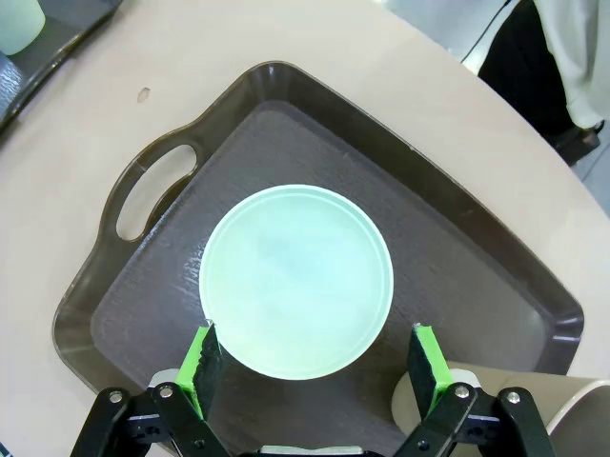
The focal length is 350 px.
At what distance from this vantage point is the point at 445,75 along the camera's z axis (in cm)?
29.8

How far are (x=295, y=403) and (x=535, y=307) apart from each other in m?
0.231

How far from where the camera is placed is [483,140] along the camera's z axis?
0.291 meters

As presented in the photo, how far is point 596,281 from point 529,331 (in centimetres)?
12.4

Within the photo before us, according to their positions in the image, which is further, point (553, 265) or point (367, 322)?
point (553, 265)

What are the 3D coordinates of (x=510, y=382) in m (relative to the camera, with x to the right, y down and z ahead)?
(0.099, 0.072, 0.140)

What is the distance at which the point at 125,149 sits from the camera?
0.813 feet

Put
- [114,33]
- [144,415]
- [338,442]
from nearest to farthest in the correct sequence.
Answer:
[144,415]
[338,442]
[114,33]

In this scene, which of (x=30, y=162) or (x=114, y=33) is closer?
(x=30, y=162)

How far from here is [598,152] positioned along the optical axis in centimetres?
135.0

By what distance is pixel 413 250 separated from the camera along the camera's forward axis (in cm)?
26.2

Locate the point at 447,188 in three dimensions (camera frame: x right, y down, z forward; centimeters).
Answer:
(10.8, -3.8, 25.4)

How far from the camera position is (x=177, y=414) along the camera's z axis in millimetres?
81

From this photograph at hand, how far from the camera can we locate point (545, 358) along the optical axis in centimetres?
26.5

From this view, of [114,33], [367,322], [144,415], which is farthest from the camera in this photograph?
[114,33]

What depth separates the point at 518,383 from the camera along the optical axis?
0.439ft

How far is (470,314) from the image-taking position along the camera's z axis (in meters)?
0.260

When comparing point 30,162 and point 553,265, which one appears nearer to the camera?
point 30,162

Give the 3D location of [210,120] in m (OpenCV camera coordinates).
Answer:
(-0.074, -0.087, 0.241)

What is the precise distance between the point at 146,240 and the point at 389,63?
0.262 m

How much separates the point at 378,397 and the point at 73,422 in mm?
250

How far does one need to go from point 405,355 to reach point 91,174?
290mm

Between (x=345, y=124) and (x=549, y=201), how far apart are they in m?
0.225
